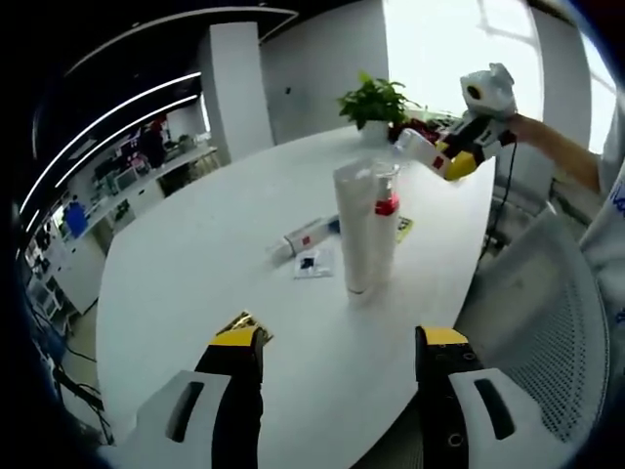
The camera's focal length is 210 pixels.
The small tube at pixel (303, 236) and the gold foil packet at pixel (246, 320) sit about 6.8 in from each other.
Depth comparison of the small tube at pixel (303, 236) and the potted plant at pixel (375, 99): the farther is the potted plant.
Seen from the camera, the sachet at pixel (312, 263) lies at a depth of 13.5 in.
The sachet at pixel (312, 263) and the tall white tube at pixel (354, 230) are 6.7 in apart.
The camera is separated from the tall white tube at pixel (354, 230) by 7.4 in.
